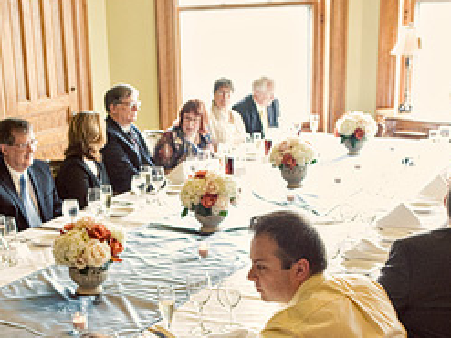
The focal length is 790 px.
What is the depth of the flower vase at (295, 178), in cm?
469.9
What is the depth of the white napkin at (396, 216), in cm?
387.7
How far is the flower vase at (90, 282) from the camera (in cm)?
312.1
